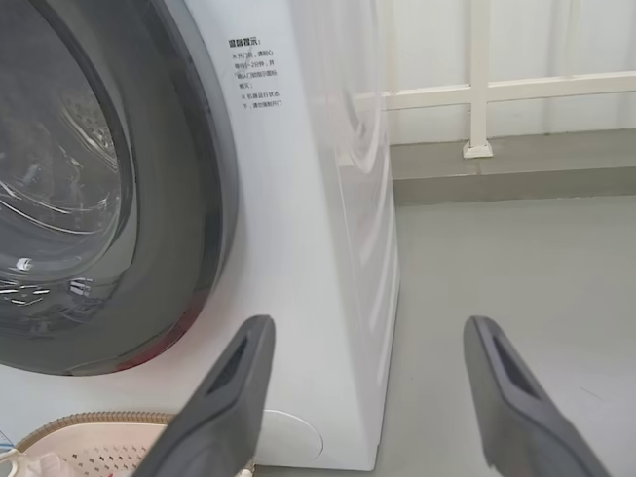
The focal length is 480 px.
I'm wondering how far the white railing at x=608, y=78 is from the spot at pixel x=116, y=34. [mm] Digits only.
1243
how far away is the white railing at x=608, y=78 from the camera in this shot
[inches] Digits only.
46.9
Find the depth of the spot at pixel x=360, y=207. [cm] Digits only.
56.2
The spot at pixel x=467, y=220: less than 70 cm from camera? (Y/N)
N
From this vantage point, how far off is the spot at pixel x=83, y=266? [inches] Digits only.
19.4
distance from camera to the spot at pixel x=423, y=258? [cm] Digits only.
107.7
